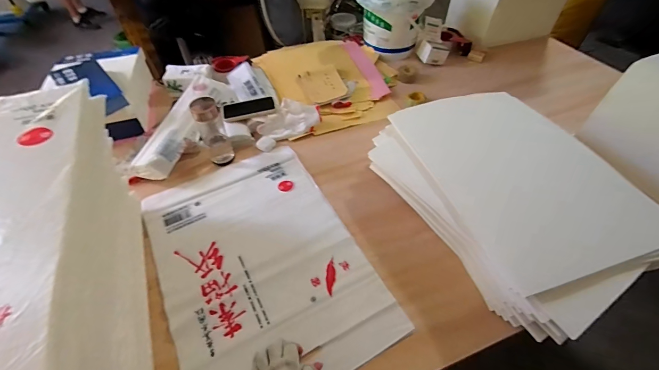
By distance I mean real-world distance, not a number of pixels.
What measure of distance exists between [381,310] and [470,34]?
4.118 ft

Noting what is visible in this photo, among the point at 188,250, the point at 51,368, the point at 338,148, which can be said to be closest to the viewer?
the point at 51,368

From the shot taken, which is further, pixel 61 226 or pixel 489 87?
pixel 489 87

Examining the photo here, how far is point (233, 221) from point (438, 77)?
88.7 cm

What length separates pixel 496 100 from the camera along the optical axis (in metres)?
0.813

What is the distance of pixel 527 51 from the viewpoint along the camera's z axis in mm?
1269

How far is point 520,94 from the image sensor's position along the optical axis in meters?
1.102

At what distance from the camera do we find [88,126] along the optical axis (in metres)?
0.483

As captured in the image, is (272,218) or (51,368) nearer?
(51,368)

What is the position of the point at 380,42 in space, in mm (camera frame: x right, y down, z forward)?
(195, -548, 1192)

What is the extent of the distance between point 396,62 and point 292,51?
411 millimetres

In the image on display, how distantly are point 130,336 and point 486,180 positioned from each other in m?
0.685

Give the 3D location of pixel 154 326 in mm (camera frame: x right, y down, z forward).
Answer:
(-329, 266, 584)

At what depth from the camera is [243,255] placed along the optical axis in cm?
68.1

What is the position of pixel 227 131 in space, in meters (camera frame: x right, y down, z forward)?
(-0.299, -0.158, 0.907)

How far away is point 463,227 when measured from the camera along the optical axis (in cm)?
61.0

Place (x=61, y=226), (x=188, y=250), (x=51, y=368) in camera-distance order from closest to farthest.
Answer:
(x=51, y=368) < (x=61, y=226) < (x=188, y=250)

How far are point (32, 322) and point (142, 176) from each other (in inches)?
23.67

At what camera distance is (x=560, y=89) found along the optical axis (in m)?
1.097

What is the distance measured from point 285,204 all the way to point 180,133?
362mm

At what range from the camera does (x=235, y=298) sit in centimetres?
62.0

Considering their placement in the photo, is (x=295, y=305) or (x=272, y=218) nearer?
(x=295, y=305)

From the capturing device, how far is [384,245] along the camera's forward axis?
69.4 cm
